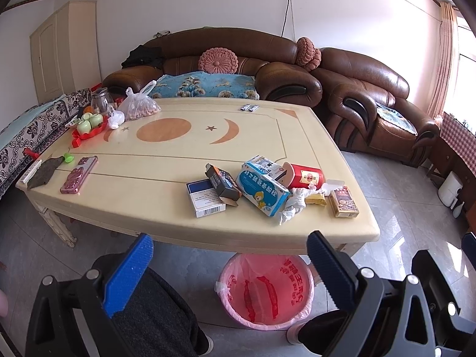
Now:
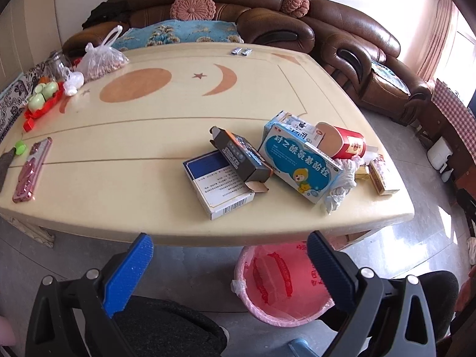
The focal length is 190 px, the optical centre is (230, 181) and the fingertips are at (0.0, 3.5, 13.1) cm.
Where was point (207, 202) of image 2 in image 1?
[195, 206]
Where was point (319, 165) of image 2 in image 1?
[270, 189]
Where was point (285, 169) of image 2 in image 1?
[250, 193]
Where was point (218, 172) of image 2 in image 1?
[206, 191]
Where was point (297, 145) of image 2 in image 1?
[257, 176]
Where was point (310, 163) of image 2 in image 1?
[265, 188]
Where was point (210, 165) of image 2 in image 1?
[202, 186]
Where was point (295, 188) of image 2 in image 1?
[256, 205]
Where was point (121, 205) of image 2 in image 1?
[143, 205]
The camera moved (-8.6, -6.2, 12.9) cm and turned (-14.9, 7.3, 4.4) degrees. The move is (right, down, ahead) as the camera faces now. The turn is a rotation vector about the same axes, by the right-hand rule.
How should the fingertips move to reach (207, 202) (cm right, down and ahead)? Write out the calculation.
Match in image 1: (195, 206)
Lens distortion: small
Without the rotation = (195, 206) rotated by (14.9, -7.3, -4.4) degrees = (169, 160)
Disparity in y = 160 - 202 = -42 px
Pixels from centre = 160 - 181 = -21 px
Depth = (focal length * move down - pixels from centre * move ahead) / disparity = (190 * (-6.2) - (-21) * 12.9) / (-42) = (-1178 - (-270.9)) / (-42) = -907.1 / (-42) = 21.6 cm
Right of the camera = (x - centre x) * depth / focal length = (207 - 230) * 21.6 / 190 = -2.6 cm
Down from the camera = (y - centre y) * depth / focal length = (202 - 181) * 21.6 / 190 = 2.4 cm
From the fingertips = (right, down, depth) - fingertips = (-2.6, 2.4, 21.6) - (0.0, 3.5, 13.1) = (-2.6, -1.1, 8.5) cm
Is that point where the fingertips would close? no
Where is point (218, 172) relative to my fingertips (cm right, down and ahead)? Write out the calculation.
Match in image 1: (206, 191)
Lens distortion: small
Without the rotation = (206, 191) rotated by (14.9, -7.3, -4.4) degrees = (179, 144)
Disparity in x = 179 - 218 = -39 px
Pixels from centre = 179 - 230 = -51 px
Depth = (focal length * move right - pixels from centre * move ahead) / disparity = (190 * (-8.6) - (-51) * 12.9) / (-39) = (-1634 - (-657.9)) / (-39) = -976.1 / (-39) = 25.0 cm
Right of the camera = (x - centre x) * depth / focal length = (218 - 230) * 25.0 / 190 = -1.6 cm
Down from the camera = (y - centre y) * depth / focal length = (172 - 181) * 25.0 / 190 = -1.2 cm
From the fingertips = (right, down, depth) - fingertips = (-1.6, -1.2, 25.0) - (0.0, 3.5, 13.1) = (-1.6, -4.7, 11.9) cm
Is that point where the fingertips would close? no
